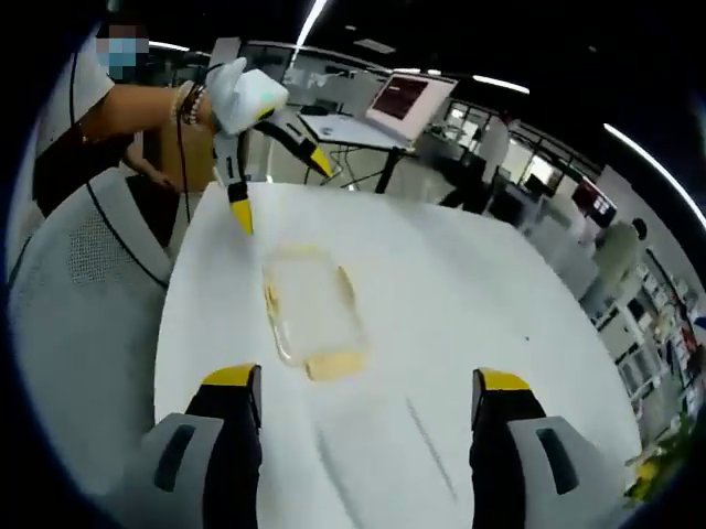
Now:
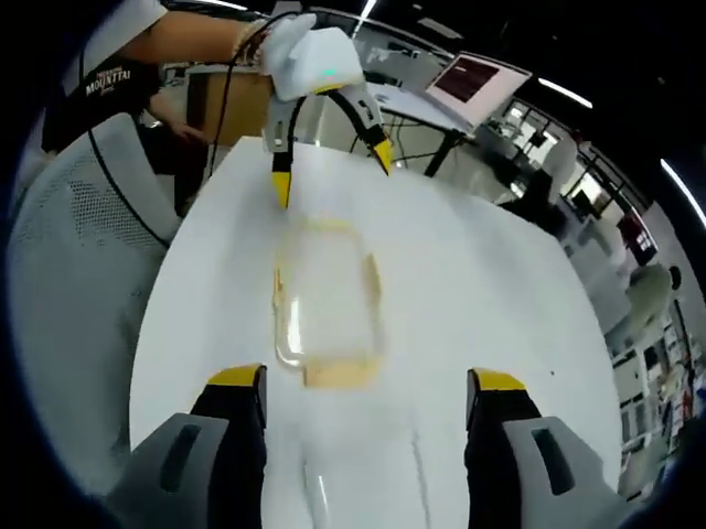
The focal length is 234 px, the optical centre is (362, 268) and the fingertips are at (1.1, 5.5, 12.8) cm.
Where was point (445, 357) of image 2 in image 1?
[426, 343]
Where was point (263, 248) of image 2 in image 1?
[245, 274]
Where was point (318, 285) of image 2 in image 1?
[299, 298]
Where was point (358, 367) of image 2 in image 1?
[351, 358]
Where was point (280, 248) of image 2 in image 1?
[262, 272]
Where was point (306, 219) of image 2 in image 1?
[277, 246]
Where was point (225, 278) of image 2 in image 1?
[222, 302]
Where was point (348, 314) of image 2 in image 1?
[330, 317]
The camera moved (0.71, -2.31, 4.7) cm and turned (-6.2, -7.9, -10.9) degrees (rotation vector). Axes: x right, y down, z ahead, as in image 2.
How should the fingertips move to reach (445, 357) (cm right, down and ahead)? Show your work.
Same point in image 1: (426, 343)
Lens distortion: too large to triangulate
Depth ≈ 24.6 cm
Right of the camera ≈ 9.6 cm
Down from the camera ≈ 10.4 cm
Offset = (right, down, depth) - fingertips = (9.6, 10.4, 24.6) - (1.1, 5.5, 12.8) = (8.5, 4.9, 11.8) cm
If I closed now, would that point be between the fingertips? no
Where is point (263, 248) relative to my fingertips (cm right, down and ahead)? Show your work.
Same point in image 1: (245, 274)
Lens distortion: too large to triangulate
Depth ≈ 25.3 cm
Right of the camera ≈ -11.5 cm
Down from the camera ≈ -2.3 cm
Offset = (right, down, depth) - fingertips = (-11.5, -2.3, 25.3) - (1.1, 5.5, 12.8) = (-12.6, -7.8, 12.5) cm
If I closed now, would that point be between the fingertips? no
